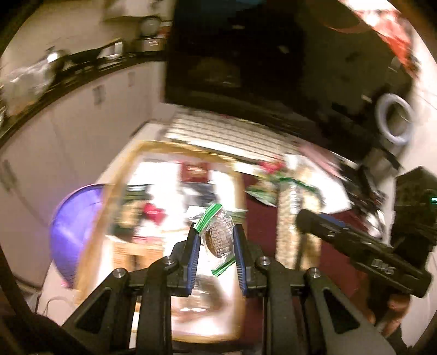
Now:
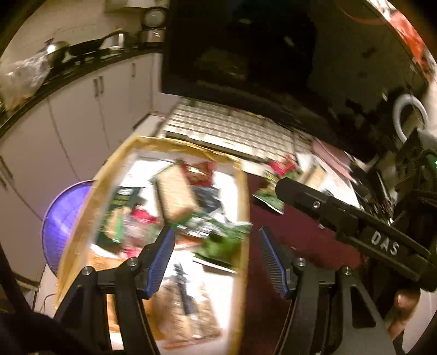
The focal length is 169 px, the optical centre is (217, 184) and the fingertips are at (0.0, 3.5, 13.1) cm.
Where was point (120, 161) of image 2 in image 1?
[129, 162]
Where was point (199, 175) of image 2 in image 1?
[197, 173]
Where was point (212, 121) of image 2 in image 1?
[208, 128]
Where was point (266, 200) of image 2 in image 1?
[255, 194]
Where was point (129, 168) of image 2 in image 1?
[135, 168]
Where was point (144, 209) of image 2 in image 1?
[151, 203]
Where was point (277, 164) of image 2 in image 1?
[267, 164]
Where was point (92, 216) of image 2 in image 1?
[107, 210]
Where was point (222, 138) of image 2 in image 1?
[217, 142]
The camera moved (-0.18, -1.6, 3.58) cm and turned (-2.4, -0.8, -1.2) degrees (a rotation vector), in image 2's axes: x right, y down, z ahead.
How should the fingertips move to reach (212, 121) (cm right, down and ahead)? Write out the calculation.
In image 1: (208, 128)
Lens distortion: small
Without the rotation = (208, 128) rotated by (2.4, 0.8, 1.2) degrees = (212, 120)
Parallax in y = 120 − 121 = -1 px, too small to triangulate
Depth ≈ 33.9 cm
Right of the camera ≈ -0.9 cm
Down from the camera ≈ -13.3 cm
From the fingertips = (right, down, depth) − fingertips = (-0.9, -13.3, 33.9) − (0.0, 3.5, 13.1) = (-0.9, -16.8, 20.8) cm
Is that point where the fingertips would close? no
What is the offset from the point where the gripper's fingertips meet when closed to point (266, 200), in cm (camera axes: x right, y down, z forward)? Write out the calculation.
In image 1: (255, 194)
Lens distortion: too large to triangulate
Depth ≈ 26.4 cm
Right of the camera ≈ 7.9 cm
Down from the camera ≈ 2.6 cm
From the fingertips = (right, down, depth) − fingertips = (7.9, 2.6, 26.4) − (0.0, 3.5, 13.1) = (7.9, -0.9, 13.3) cm
Is that point where the fingertips would close? no
